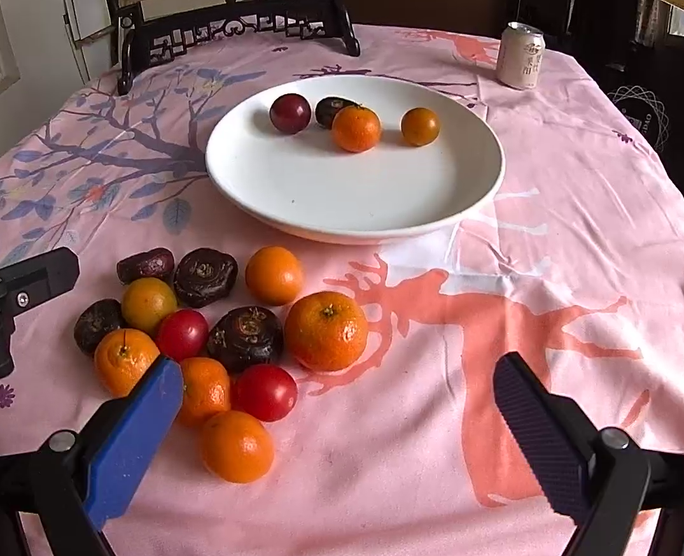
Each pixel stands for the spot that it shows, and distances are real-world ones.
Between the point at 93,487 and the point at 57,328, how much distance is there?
0.233m

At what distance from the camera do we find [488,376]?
21.3 cm

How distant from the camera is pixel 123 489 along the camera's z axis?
7.0cm

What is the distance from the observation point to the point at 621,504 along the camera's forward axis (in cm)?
4.8

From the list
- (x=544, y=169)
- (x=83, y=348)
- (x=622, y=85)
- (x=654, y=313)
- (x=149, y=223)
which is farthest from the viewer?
(x=622, y=85)

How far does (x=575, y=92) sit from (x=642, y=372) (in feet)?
1.526

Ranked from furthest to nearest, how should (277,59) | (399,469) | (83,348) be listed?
(277,59) > (83,348) > (399,469)

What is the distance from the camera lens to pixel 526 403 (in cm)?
9.1

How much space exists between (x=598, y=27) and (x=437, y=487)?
279.3cm

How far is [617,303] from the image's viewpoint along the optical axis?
0.776 feet

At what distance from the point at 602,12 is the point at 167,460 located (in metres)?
2.895

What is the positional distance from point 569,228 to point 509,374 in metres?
0.239

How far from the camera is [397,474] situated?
0.180 m

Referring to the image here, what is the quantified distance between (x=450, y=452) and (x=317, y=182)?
9.04 inches

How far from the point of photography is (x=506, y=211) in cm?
29.9

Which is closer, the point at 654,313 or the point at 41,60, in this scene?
the point at 654,313

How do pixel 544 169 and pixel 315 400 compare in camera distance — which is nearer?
pixel 315 400

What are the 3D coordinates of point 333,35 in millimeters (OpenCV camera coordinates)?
(-14, -412, 577)

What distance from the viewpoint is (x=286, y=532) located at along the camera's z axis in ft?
0.521

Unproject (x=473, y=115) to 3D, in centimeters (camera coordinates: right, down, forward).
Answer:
(12.9, -15.7, 34.5)

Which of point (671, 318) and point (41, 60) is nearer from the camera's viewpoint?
point (671, 318)

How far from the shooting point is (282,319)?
9.37 inches

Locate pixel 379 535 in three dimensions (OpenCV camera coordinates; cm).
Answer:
(1.8, 12.3, 15.7)
